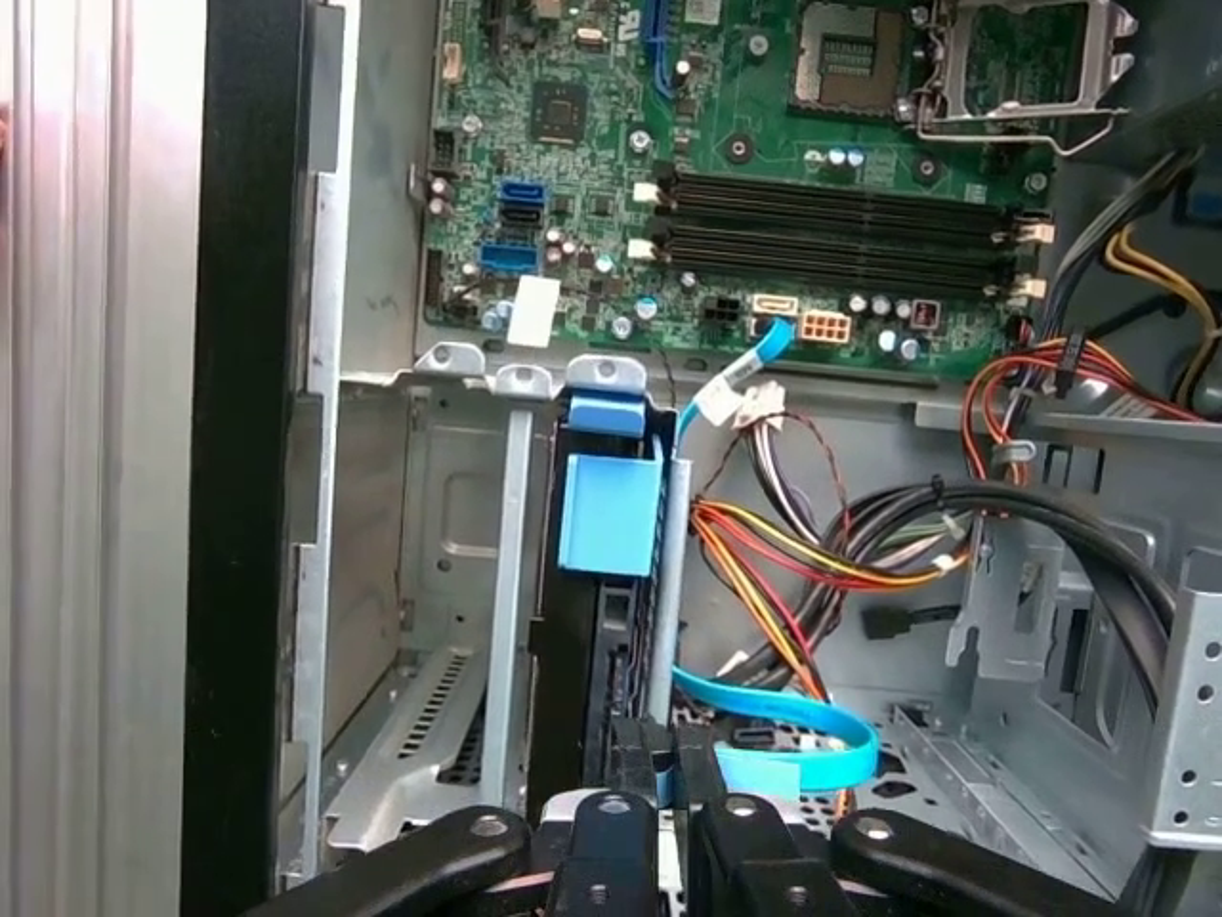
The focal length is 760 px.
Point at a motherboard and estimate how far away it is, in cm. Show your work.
Position in the image: (715, 167)
Opposite edges: (429, 156), (1045, 198)
Span in the image = √((1045 − 429)² + (198 − 156)²) = 617 px
True span ≈ 24.1 cm
Distance from the camera = focal length × true span / span in the image = 760 × 24.1 / 617 = 29.7 cm
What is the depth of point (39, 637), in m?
0.333
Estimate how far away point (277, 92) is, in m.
0.142
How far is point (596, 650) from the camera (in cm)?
17.6
